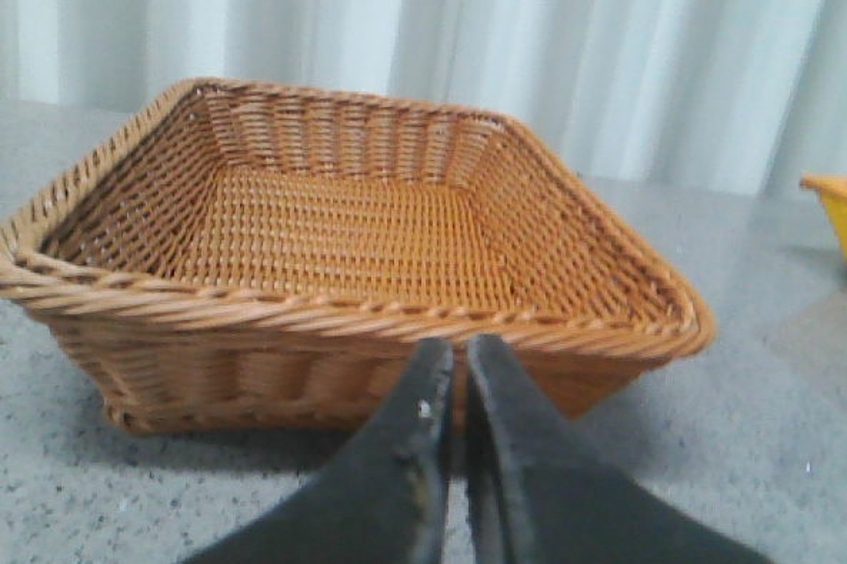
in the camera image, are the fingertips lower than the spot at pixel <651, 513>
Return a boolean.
False.

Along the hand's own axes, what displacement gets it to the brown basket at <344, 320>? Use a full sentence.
Measured from the fingertips in the end effector's frame, the brown basket at <344, 320> lies 3.1 cm left, 2.7 cm down and 8.3 cm forward.

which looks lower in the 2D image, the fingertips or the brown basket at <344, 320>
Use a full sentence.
In the 2D image, the fingertips appear lower than the brown basket at <344, 320>.

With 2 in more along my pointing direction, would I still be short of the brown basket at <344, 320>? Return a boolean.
true

